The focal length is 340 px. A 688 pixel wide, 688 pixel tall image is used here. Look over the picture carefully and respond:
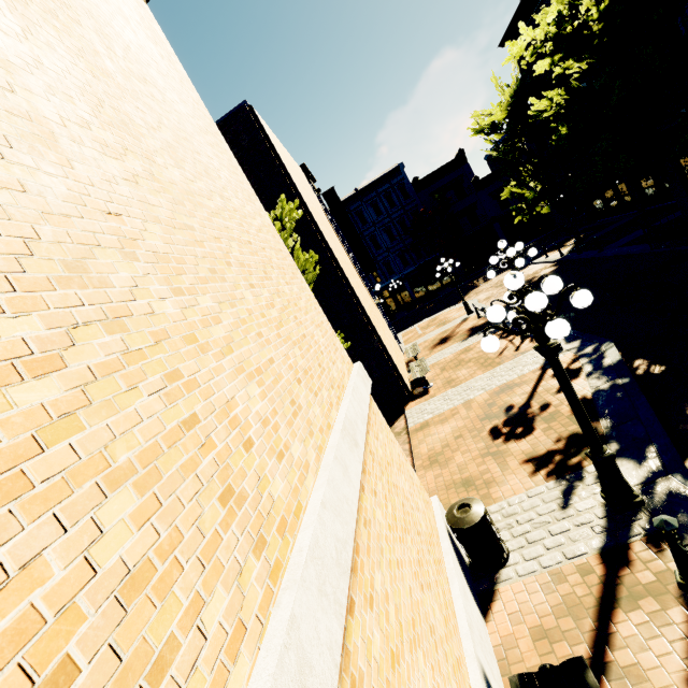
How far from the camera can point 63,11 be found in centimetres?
242

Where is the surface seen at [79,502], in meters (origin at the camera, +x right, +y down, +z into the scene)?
(-0.77, 0.46, 1.00)

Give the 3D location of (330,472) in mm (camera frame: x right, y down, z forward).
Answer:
(-94, 900, 2410)

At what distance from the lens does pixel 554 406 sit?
7.89 meters

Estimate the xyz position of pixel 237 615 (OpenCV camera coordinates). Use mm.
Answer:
(-401, 1017, 1289)

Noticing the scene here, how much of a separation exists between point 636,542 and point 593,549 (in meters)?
0.50

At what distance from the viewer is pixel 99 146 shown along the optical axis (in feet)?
6.54

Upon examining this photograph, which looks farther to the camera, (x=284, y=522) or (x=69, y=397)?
(x=284, y=522)

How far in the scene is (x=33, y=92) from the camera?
170 centimetres

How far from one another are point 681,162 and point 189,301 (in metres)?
26.0

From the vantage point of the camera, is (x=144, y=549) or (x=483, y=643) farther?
(x=483, y=643)

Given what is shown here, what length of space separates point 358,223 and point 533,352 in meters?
29.3

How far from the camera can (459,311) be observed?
2281cm

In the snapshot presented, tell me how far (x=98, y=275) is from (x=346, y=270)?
12.3 m

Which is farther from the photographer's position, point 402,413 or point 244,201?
point 402,413

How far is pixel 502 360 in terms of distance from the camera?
11.8 meters

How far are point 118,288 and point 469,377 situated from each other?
463 inches

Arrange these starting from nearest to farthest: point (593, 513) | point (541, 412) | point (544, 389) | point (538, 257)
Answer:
1. point (593, 513)
2. point (541, 412)
3. point (544, 389)
4. point (538, 257)

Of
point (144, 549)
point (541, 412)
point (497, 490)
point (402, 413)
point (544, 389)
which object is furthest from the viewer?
point (402, 413)

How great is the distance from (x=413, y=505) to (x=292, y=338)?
280 cm

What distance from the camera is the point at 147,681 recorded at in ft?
3.07

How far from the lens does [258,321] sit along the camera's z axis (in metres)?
2.84

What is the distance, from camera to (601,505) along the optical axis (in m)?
5.05
